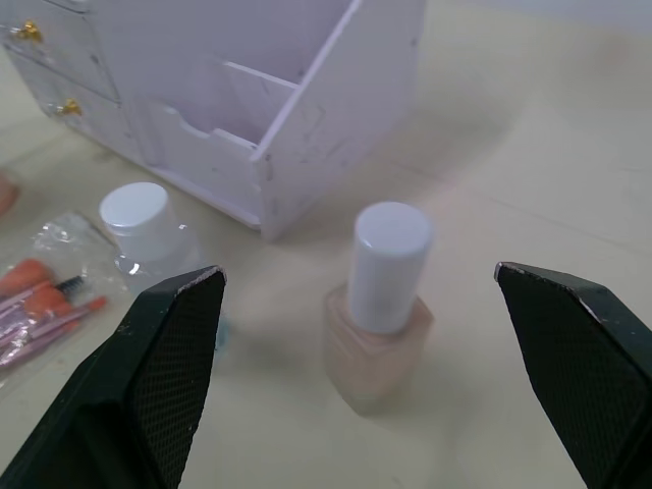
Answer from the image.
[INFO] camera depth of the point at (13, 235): 0.265 m
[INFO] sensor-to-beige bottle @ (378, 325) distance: 0.145 m
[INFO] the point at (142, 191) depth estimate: 0.141 m
